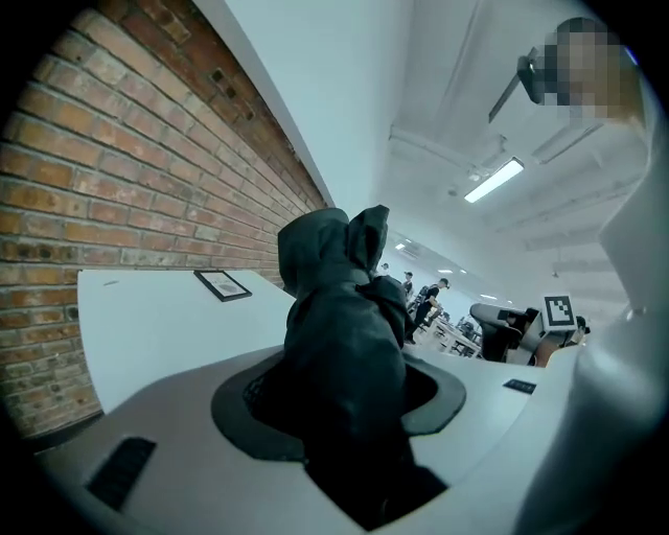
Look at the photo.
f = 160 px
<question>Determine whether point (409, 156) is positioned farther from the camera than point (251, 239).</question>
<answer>Yes</answer>
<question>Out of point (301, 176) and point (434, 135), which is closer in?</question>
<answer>Point (301, 176)</answer>
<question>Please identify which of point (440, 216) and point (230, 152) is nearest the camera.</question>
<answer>Point (230, 152)</answer>
